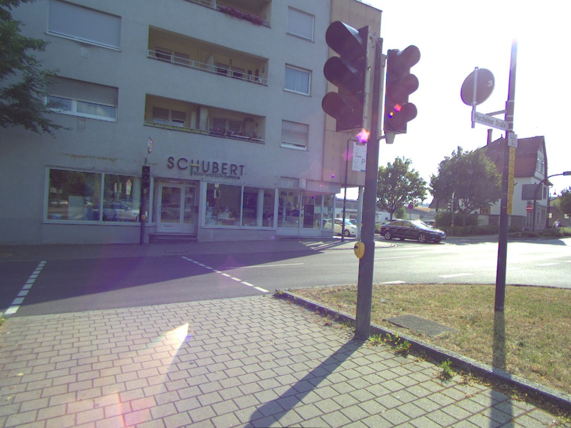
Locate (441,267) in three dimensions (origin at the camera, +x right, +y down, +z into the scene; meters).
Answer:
(4.71, 1.55, 10.54)

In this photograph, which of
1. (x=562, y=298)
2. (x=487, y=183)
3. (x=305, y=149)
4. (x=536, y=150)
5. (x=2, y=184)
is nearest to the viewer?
(x=562, y=298)

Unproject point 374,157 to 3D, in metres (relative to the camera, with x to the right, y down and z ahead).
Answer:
(1.10, -0.67, 4.31)

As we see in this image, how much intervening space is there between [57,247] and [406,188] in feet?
96.8

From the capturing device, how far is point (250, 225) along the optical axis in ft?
56.7

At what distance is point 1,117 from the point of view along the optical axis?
1278 cm

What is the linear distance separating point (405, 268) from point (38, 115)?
12.4 metres

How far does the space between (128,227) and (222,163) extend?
4.93 m

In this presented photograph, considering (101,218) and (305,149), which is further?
(305,149)

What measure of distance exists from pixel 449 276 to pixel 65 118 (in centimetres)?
1444

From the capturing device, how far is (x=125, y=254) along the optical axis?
11.9m

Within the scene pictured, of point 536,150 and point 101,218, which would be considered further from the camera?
point 536,150

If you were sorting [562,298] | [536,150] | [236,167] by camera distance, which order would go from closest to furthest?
1. [562,298]
2. [236,167]
3. [536,150]

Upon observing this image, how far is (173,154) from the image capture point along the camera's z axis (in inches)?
610

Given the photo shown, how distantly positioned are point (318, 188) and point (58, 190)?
535 inches

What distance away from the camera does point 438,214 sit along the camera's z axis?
38647 mm

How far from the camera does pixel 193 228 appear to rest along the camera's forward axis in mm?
16645

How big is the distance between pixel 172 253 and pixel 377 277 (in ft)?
24.4

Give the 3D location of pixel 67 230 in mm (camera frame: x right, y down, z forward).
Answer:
(-8495, 641, 13849)

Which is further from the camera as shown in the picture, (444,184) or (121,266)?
(444,184)

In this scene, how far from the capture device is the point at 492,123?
5.30 metres

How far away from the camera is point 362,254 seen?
4211 mm

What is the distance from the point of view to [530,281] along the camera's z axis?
8404 mm
